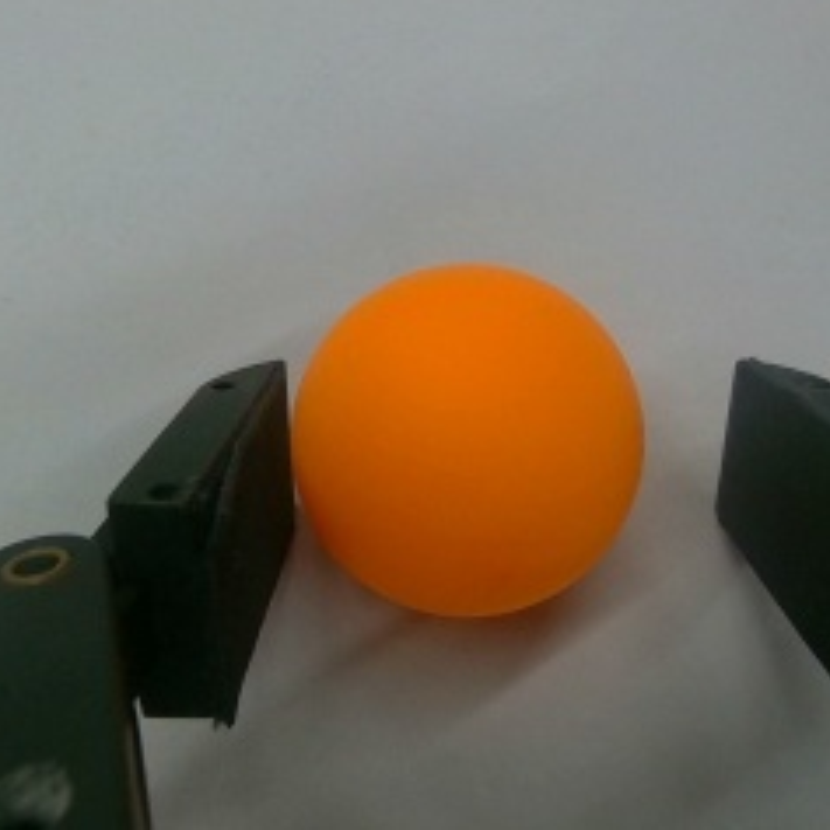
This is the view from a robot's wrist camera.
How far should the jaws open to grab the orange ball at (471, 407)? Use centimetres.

4 centimetres.

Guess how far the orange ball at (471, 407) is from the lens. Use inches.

3 inches.

